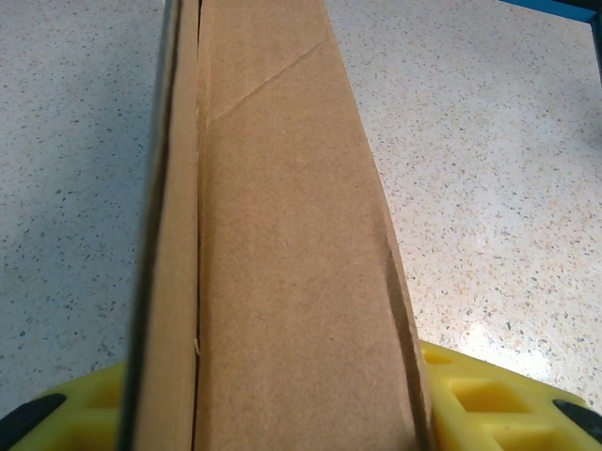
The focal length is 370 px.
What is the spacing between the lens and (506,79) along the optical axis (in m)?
0.410

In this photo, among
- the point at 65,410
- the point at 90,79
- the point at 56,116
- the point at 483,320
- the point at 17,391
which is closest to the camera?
the point at 65,410

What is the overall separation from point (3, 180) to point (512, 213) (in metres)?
0.414

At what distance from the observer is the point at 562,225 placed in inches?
12.06

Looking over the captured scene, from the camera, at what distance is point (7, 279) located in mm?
243

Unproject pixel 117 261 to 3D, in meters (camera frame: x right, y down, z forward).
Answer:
(-0.129, 0.026, 0.256)

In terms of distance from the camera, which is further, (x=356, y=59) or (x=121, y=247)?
(x=356, y=59)

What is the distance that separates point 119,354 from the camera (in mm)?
225

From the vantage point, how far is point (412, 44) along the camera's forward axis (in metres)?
0.431

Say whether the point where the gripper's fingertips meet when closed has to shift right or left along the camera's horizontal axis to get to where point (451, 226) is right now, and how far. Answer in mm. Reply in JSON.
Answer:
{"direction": "right", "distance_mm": 121}

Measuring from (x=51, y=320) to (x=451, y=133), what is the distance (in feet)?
1.188

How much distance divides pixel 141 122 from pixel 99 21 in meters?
0.176

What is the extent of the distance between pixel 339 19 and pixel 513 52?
0.709ft

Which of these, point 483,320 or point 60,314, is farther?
point 483,320

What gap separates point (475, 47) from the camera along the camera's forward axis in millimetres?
440

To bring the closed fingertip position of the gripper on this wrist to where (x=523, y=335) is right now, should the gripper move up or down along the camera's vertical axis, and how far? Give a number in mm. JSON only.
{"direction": "down", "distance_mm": 43}

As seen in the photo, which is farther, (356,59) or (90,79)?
(356,59)

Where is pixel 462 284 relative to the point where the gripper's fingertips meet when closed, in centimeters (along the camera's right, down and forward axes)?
(11.8, 1.0, 17.7)

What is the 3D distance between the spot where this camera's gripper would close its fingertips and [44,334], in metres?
0.213

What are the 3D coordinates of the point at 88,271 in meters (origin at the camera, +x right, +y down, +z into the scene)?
(-0.146, 0.032, 0.251)

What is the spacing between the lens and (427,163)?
0.331 meters

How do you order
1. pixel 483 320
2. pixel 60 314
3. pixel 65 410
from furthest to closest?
pixel 483 320
pixel 60 314
pixel 65 410

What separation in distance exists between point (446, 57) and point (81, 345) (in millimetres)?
453

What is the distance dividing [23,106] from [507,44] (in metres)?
0.535

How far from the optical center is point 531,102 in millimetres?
391

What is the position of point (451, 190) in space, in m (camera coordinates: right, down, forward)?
(0.130, -0.030, 0.317)

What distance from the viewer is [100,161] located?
30.1cm
